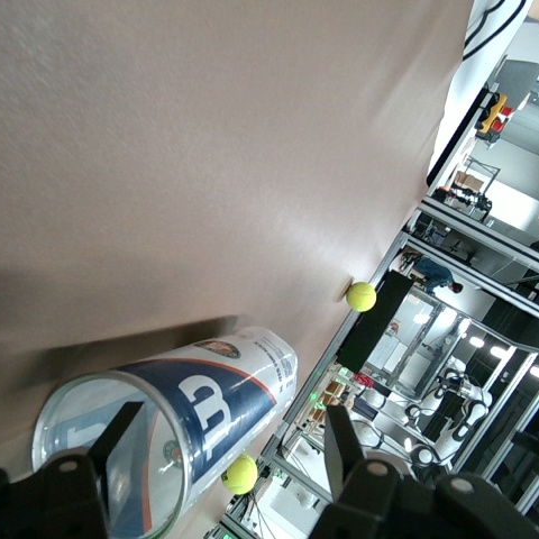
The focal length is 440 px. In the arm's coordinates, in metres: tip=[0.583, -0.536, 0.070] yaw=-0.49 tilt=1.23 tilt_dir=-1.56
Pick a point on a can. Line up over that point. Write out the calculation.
Can: pixel (202, 410)
Spot straight below the gripper: (92, 330)
Error right in the image ~ 0.004 m
Error up in the image ~ -0.026 m
Image right, in the arm's axes = (cos(yaw), sin(yaw)) = (cos(-0.49), sin(-0.49)) = (0.882, -0.471)
Image up, in the arm's axes = (-sin(yaw), cos(yaw)) = (0.471, 0.882)
Move = error right * image right + error up * image up = 0.004 * (0.882, -0.471) + (-0.026) * (0.471, 0.882) = (-0.009, -0.025) m
Target = tip + move = (0.583, -0.536) + (-0.009, -0.025) = (0.574, -0.561) m
Length of the move = sqrt((-0.009)**2 + (-0.025)**2) = 0.027 m
Lined up already (within 0.02 m)? 0.027 >= 0.02, so no
